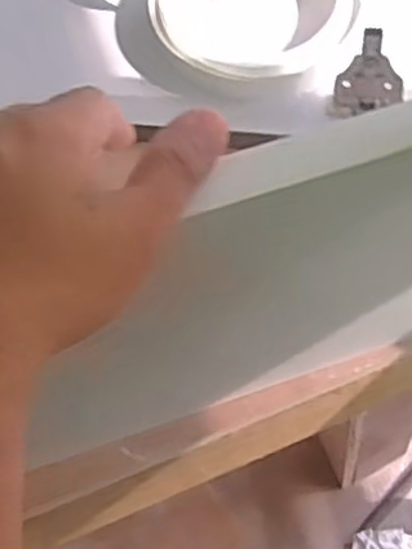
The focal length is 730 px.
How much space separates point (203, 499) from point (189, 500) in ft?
0.066

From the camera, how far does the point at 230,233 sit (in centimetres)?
52.2

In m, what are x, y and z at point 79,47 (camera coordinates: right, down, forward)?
(-0.104, -0.190, 0.683)

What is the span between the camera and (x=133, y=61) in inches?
25.73

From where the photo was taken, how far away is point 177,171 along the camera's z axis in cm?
28.4

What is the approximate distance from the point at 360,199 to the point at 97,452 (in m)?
0.250

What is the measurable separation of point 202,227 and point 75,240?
0.888 ft

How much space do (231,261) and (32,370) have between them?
28.2 cm

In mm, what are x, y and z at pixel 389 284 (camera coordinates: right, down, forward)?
(124, 7, 486)

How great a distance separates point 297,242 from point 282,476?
0.576 metres

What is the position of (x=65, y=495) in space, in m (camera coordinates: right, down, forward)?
(-0.097, 0.152, 0.500)

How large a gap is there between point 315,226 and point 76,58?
294 mm

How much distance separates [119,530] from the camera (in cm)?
98.8

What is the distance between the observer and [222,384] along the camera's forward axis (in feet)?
1.696

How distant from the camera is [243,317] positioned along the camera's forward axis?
0.520m

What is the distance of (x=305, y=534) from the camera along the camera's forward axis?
3.153ft

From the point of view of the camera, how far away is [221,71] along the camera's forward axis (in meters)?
0.624

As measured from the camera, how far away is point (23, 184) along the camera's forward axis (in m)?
0.265
